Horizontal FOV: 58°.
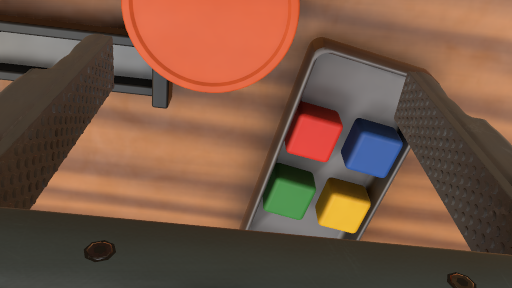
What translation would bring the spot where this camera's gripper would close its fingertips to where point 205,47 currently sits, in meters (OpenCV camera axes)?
(-0.034, -0.032, 0.086)

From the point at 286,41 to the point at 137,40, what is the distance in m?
0.093

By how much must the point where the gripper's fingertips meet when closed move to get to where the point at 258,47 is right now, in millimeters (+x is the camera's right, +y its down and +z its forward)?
(0, -32, 86)

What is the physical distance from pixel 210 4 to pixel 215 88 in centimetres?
5.4

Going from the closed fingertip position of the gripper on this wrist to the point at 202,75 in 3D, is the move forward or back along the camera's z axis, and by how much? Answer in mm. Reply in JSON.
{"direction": "forward", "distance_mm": 95}

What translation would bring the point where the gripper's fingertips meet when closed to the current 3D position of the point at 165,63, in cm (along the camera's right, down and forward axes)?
(-6.0, -2.3, 9.1)

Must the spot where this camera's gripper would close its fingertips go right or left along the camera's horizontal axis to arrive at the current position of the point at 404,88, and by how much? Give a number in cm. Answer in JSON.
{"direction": "right", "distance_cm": 6.4}

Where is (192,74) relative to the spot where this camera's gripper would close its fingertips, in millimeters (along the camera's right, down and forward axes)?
(-43, -16, 95)

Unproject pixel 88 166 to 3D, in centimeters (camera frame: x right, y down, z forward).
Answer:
(-14.5, 2.0, 39.9)

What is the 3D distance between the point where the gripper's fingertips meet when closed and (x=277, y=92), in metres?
0.160

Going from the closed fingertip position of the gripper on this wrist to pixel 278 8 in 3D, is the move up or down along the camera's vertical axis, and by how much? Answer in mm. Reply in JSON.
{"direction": "up", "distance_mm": 53}

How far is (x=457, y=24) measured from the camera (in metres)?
0.338

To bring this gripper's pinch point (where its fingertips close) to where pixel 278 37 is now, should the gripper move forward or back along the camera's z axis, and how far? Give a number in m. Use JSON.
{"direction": "forward", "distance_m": 0.082}

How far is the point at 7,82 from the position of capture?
1.182 feet

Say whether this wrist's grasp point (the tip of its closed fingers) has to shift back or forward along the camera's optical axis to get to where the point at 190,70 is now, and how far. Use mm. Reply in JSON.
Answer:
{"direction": "forward", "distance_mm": 93}

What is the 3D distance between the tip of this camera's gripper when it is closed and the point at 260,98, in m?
0.161

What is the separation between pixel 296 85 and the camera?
344 millimetres

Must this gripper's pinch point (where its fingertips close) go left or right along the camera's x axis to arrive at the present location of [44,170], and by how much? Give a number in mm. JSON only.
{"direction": "left", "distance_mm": 64}

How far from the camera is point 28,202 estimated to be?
0.416ft

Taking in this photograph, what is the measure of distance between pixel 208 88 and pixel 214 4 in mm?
54
